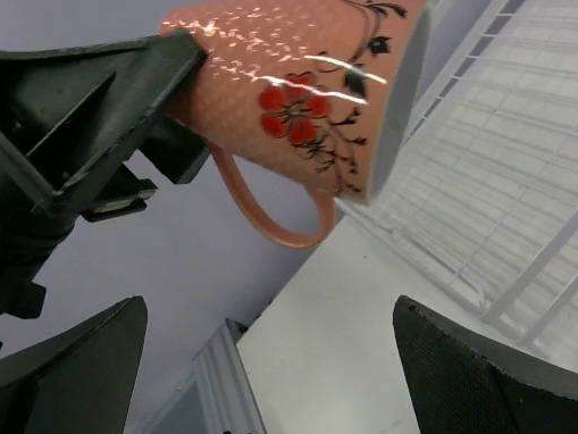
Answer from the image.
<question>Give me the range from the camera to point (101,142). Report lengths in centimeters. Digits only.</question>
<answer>17.3</answer>
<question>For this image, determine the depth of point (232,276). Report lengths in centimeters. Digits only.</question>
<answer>64.4</answer>
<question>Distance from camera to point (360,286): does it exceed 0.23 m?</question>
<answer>yes</answer>
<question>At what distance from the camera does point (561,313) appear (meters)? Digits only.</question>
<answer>0.354</answer>
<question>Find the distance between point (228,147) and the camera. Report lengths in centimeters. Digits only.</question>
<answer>18.0</answer>
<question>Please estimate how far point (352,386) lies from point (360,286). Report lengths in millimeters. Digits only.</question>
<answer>115</answer>
